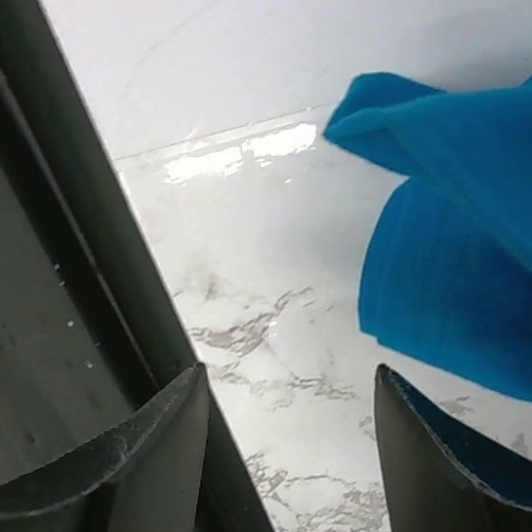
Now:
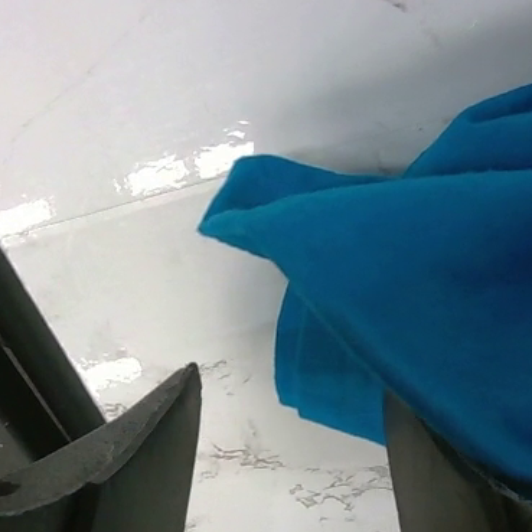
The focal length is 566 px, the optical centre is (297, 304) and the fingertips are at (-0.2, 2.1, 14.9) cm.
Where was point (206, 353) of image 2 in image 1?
[294, 280]
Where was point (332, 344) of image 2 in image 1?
[420, 268]
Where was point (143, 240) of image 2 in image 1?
[247, 164]
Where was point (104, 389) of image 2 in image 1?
[193, 313]
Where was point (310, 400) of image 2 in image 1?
[391, 326]
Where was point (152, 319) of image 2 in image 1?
[246, 243]
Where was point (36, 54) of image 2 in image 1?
out of view
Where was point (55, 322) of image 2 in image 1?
[156, 243]
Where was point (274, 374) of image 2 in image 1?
[358, 300]
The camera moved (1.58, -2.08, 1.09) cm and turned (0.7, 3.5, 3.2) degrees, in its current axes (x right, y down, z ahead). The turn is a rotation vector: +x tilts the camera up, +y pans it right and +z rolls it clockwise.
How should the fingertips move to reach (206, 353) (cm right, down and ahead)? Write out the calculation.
Same point in image 1: (294, 280)
Lens distortion: small
Without the rotation = (294, 280) rotated by (-0.7, -3.5, -3.2) degrees = (258, 288)
Disparity in y = 288 - 353 = -65 px
Pixels from centre = 288 - 304 = -16 px
Depth = (focal length * move down - pixels from centre * move ahead) / disparity = (566 * (-2.08) - (-16) * 1.09) / (-65) = (-1177.28 - (-17.44)) / (-65) = -1159.84 / (-65) = 17.8 cm
Right of the camera = (x - centre x) * depth / focal length = (206 - 297) * 17.8 / 566 = -2.9 cm
Down from the camera = (y - centre y) * depth / focal length = (353 - 304) * 17.8 / 566 = 1.5 cm
From the fingertips = (right, down, depth) - fingertips = (-2.9, 1.5, 17.8) - (-0.2, 2.1, 14.9) = (-2.7, -0.6, 2.9) cm
If I closed now, would that point be between the fingertips? no
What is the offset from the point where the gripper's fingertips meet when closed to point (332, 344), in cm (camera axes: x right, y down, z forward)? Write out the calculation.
Same point in image 1: (420, 268)
Lens distortion: small
Without the rotation = (420, 268) rotated by (-0.7, -3.5, -3.2) degrees = (382, 270)
Disparity in y = 270 - 344 = -74 px
Pixels from centre = 270 - 304 = -34 px
Depth = (focal length * move down - pixels from centre * move ahead) / disparity = (566 * (-2.08) - (-34) * 1.09) / (-74) = (-1177.28 - (-37.06)) / (-74) = -1140.22 / (-74) = 15.4 cm
Right of the camera = (x - centre x) * depth / focal length = (332 - 297) * 15.4 / 566 = 1.0 cm
Down from the camera = (y - centre y) * depth / focal length = (344 - 304) * 15.4 / 566 = 1.1 cm
From the fingertips = (right, down, depth) - fingertips = (1.0, 1.1, 15.4) - (-0.2, 2.1, 14.9) = (1.2, -1.0, 0.5) cm
If I closed now, would that point be between the fingertips? maybe
